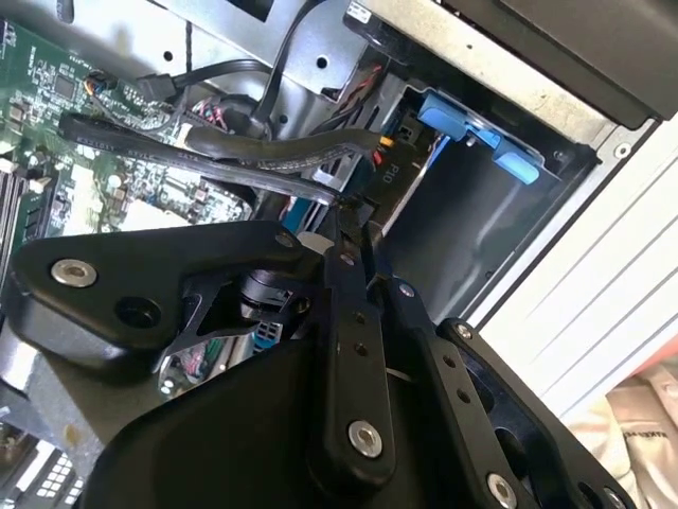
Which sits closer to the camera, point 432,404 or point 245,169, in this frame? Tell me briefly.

Closer: point 432,404

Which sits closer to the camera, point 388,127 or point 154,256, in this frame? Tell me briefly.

Closer: point 154,256

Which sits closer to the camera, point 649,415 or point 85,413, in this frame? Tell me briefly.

Closer: point 85,413

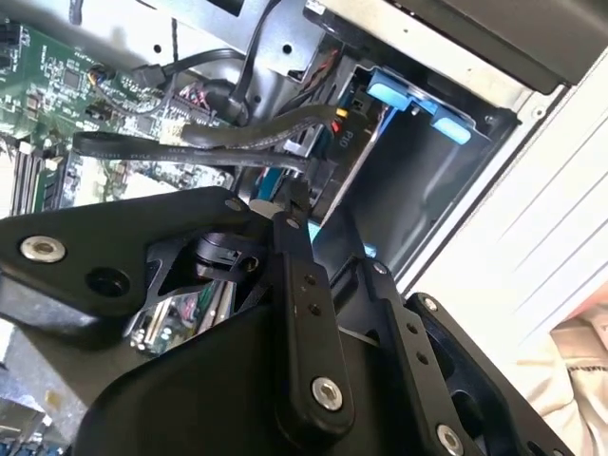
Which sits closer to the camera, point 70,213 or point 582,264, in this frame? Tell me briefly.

Closer: point 70,213

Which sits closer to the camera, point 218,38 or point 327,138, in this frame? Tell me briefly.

Closer: point 327,138

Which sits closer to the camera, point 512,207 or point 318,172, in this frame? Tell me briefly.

Closer: point 318,172

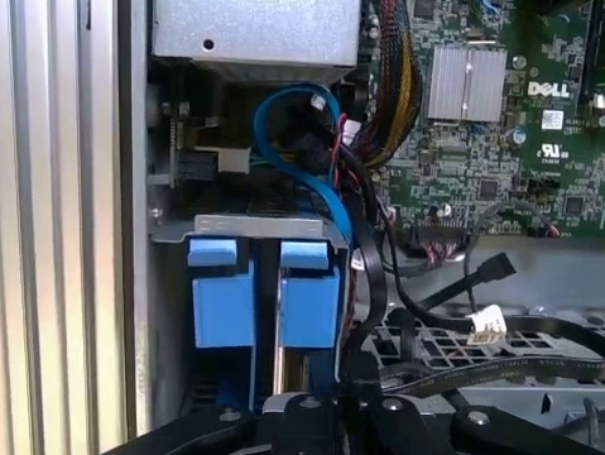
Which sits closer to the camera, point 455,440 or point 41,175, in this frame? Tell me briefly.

Closer: point 455,440

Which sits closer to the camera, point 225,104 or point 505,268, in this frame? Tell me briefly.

Closer: point 225,104

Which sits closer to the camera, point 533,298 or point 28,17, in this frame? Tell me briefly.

Closer: point 28,17

